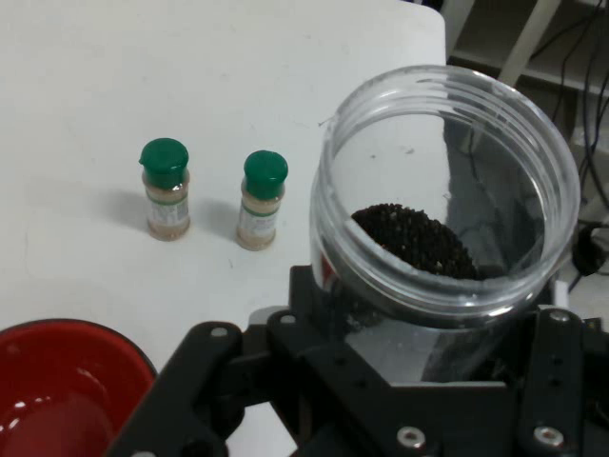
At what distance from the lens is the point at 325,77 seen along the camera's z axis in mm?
676

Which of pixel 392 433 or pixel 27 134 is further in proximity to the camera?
pixel 27 134

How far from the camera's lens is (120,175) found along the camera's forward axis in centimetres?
55.5

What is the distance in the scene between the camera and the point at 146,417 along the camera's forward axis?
0.351ft

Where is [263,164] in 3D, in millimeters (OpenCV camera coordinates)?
(-34, -51, 460)

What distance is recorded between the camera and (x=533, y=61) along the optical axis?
48.90 inches

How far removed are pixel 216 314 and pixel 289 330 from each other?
0.36 m

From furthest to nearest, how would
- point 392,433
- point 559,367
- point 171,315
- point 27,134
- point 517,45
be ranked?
point 517,45 > point 27,134 > point 171,315 > point 559,367 > point 392,433

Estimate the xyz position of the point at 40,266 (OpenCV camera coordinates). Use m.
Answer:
(-0.224, 0.032, 0.490)

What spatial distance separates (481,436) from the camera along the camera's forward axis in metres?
0.10

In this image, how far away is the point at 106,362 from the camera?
0.41 metres

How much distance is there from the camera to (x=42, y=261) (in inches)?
19.42

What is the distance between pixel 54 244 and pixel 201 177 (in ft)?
0.48

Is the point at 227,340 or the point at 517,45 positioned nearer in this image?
the point at 227,340

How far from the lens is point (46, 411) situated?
41.8cm

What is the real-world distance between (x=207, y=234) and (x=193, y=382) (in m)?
0.42

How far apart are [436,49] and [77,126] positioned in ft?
1.45

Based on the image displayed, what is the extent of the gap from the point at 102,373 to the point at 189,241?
5.83 inches

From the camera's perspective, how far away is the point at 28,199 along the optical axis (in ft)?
1.72

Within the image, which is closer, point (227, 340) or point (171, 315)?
point (227, 340)

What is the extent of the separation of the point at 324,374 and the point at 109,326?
1.308 ft

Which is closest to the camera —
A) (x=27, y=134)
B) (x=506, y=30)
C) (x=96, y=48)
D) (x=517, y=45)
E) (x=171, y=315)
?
(x=171, y=315)

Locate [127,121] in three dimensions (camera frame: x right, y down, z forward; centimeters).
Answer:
(-18.2, -11.0, 59.3)
